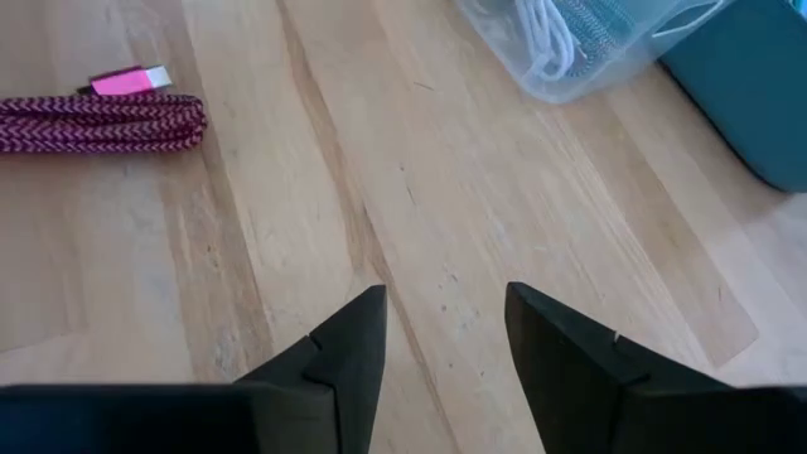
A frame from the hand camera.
- Give the up/down error between the gripper's forward axis and the pink plug at [126, 83], measured in the wrist camera view.
A. 53 millimetres up B. 53 millimetres down
- A.
- Moving forward 30 millimetres along where it's aimed, does the hand stay short of the pink plug at [126, 83]?
A. Yes B. No
- A.
- Left or right: which way must the jaws travel to line up with the pink plug at [126, 83]?
A. right B. left
- B.
